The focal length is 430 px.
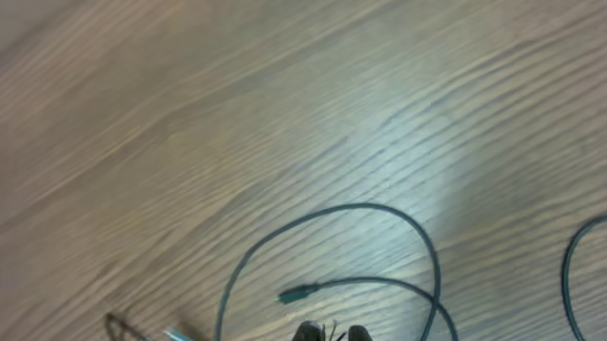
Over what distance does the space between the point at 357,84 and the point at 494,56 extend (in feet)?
0.381

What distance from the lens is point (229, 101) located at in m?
0.408

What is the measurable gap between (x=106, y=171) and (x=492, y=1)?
0.394 meters

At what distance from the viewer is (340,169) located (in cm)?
37.4

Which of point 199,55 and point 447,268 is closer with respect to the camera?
point 447,268

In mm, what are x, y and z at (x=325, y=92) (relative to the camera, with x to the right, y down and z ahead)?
(21, -69, 381)

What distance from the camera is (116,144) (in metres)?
0.442

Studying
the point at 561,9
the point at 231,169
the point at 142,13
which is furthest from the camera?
the point at 142,13

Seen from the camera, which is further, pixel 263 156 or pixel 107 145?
pixel 107 145

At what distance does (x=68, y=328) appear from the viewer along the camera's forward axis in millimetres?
450

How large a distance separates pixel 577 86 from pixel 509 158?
7.7 cm

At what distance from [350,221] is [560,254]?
17.3 centimetres

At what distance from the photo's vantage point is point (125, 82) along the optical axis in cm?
44.2

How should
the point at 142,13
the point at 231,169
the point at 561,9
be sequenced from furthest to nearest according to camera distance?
the point at 142,13 > the point at 231,169 > the point at 561,9

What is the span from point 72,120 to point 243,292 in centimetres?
25.2

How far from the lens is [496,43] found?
1.114ft

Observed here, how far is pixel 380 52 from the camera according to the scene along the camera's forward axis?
0.368 meters

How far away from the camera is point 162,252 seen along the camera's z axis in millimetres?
422

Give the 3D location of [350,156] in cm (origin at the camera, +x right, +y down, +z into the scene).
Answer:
(4.2, -1.2, 37.2)

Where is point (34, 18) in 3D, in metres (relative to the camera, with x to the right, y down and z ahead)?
(-0.276, -0.156, 0.470)

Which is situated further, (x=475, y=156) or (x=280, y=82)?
(x=280, y=82)

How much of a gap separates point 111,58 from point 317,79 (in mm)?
217

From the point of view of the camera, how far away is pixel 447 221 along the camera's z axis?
344 millimetres
